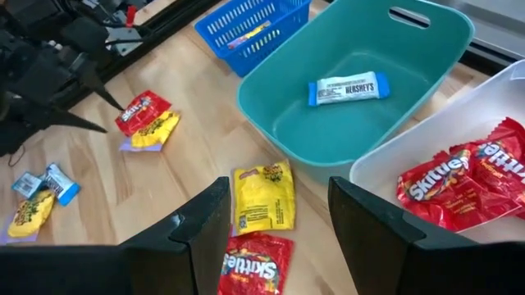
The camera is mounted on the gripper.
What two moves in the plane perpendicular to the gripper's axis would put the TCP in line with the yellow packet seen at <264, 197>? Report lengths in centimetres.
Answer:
To line the gripper up with the yellow packet seen at <264, 197> in its own frame, it should move 0.7 centimetres left and 8.9 centimetres down.
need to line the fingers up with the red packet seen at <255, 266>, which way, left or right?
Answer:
I'd say left.
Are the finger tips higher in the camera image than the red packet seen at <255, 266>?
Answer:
Yes.
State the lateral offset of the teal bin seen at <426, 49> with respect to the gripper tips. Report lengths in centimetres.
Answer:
From here, 16.6 centimetres right.
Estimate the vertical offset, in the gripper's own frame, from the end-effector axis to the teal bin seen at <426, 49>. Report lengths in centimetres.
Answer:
The gripper's vertical error to the teal bin seen at <426, 49>, expressed in its own frame, is 5.3 centimetres up.
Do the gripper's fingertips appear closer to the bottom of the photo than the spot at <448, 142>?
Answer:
Yes.
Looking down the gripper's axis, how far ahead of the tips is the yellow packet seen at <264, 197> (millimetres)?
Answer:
143 millimetres forward.
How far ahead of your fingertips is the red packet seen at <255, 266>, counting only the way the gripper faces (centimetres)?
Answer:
The red packet seen at <255, 266> is 10.1 centimetres ahead.
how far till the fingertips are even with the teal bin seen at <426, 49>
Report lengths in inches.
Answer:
Still 8.0 inches.
